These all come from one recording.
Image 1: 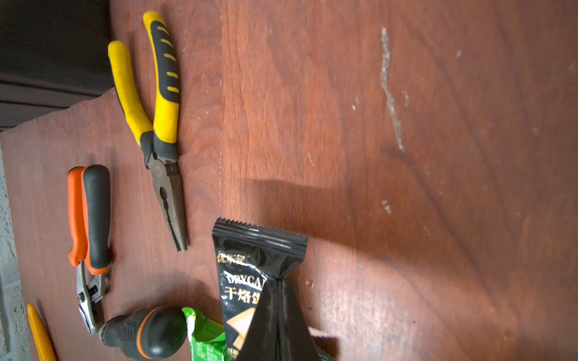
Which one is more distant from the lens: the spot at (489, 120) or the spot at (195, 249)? the spot at (195, 249)
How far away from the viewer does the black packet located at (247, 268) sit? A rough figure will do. around 9 cm
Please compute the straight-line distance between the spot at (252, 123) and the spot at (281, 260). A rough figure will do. around 8 cm
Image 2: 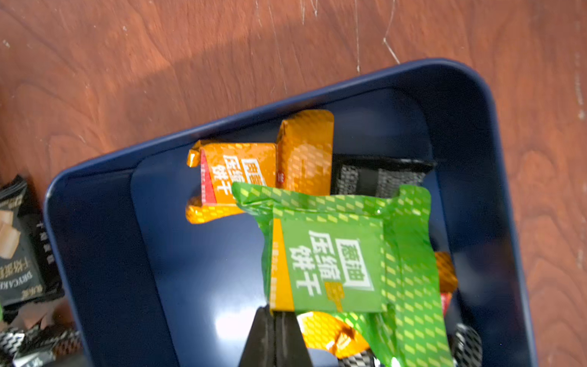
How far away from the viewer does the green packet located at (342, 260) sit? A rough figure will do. around 9 cm
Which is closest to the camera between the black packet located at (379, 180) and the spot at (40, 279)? the black packet located at (379, 180)
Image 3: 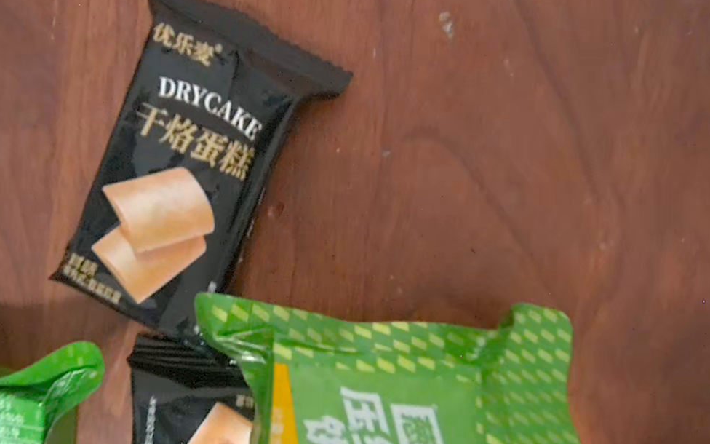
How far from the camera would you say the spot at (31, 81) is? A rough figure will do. around 13 cm
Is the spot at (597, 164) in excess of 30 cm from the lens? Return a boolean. false
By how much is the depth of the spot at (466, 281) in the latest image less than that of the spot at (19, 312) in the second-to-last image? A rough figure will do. 5 cm
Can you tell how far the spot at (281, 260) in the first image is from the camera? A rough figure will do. around 9 cm
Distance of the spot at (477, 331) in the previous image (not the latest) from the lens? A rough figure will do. around 14 cm
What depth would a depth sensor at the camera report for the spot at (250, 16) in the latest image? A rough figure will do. around 13 cm
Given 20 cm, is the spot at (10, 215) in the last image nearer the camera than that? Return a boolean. true
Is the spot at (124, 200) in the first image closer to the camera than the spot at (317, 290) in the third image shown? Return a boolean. false
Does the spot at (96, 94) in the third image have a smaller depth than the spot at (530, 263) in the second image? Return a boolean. true
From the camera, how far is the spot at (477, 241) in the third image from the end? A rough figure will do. around 9 cm
